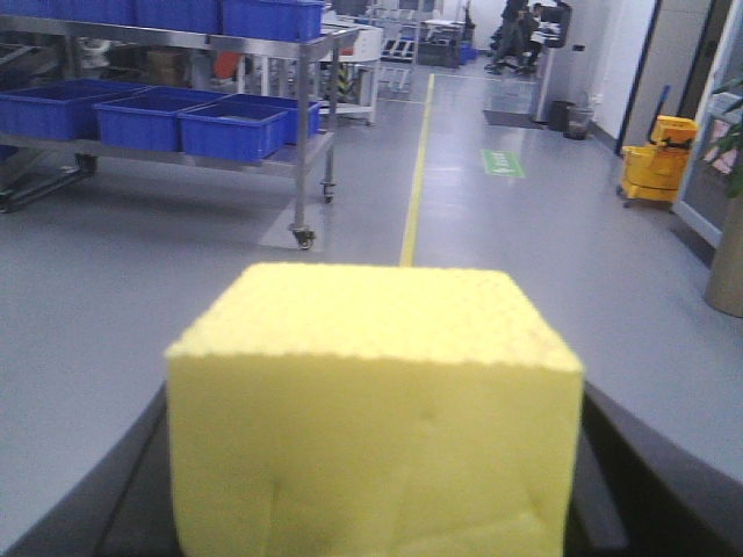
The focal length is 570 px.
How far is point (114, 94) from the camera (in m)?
2.777
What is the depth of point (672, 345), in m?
2.086
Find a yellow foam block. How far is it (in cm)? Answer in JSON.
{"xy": [379, 407], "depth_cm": 7.2}
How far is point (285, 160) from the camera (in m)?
2.551
